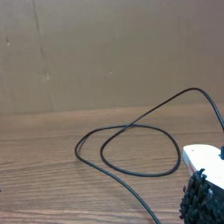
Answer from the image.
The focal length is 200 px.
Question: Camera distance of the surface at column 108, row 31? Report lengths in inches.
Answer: 21.1 in

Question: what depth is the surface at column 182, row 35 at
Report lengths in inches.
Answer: 21.5 in

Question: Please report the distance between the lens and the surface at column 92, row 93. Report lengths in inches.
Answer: 23.8 in

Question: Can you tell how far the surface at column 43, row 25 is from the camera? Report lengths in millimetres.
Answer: 527 mm

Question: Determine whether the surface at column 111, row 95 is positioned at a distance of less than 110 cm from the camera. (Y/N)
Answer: Y

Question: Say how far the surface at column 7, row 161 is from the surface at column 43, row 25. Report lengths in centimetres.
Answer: 36.2 cm

